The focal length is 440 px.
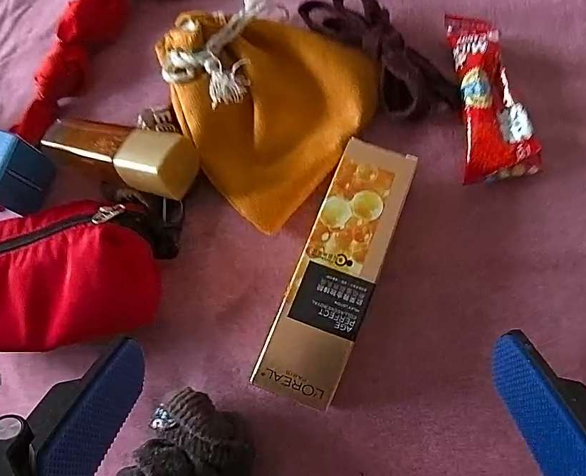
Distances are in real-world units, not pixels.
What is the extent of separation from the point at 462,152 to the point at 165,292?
0.184 meters

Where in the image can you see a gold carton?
(338, 269)

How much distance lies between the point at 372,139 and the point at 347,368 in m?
0.125

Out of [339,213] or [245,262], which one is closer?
[339,213]

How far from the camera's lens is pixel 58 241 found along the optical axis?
0.731 ft

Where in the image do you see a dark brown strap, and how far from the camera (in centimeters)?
(377, 50), 22.1 centimeters

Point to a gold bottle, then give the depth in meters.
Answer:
(124, 156), 0.216 meters

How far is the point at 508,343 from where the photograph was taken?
0.102 metres

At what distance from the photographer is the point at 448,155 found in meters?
0.229

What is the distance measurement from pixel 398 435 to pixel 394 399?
19 millimetres

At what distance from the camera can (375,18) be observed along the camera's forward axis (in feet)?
0.739

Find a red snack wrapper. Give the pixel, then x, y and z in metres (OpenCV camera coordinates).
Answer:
(494, 106), at (0.109, -0.071, 0.212)

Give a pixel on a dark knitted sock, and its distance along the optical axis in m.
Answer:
(189, 462), 0.174 m

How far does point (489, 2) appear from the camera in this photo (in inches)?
9.74

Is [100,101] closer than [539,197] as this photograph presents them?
No

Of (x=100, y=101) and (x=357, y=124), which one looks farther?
(x=100, y=101)

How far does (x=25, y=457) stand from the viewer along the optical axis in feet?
0.219

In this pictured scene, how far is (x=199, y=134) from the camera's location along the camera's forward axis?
231 mm

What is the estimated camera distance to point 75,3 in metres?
0.259

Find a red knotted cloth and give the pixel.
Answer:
(70,55)

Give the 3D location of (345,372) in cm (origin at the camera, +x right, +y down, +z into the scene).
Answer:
(2.6, 6.7, 21.0)

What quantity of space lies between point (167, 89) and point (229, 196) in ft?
0.331

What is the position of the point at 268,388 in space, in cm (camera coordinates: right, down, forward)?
(-1.1, 6.4, 17.8)
